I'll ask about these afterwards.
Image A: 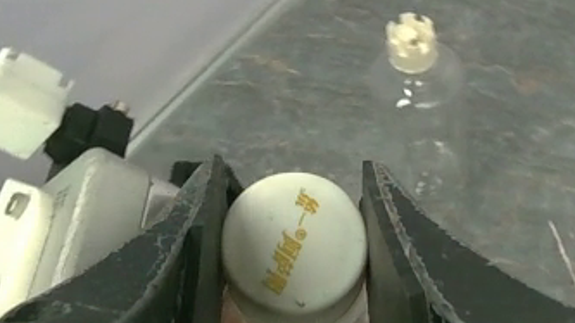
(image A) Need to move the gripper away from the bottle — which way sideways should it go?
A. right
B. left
B
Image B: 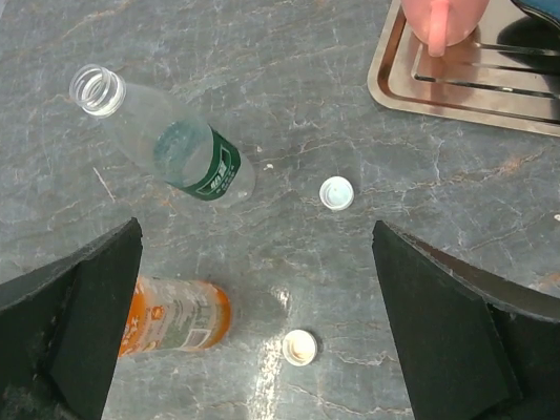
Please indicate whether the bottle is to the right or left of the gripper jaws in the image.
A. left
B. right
A
